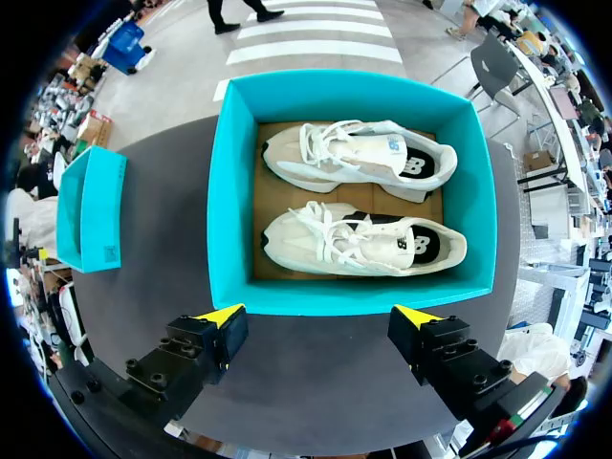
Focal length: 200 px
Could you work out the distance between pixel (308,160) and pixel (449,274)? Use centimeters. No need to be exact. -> Close to 31 centimeters.
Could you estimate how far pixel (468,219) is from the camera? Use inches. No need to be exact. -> Maybe 10 inches.
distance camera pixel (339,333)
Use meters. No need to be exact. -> Pixel (339,333) sits about 0.34 meters away.
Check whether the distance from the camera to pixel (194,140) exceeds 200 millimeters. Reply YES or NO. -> YES
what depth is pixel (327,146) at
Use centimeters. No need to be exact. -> Close to 24 centimeters.
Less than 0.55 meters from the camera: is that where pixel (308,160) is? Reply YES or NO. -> YES
